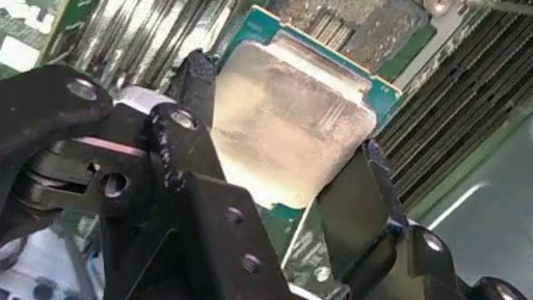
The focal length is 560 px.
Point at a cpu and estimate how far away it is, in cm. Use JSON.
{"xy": [286, 121], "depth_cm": 14.4}
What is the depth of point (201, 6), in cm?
19.9
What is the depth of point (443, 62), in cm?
21.2
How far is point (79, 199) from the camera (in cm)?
10.2
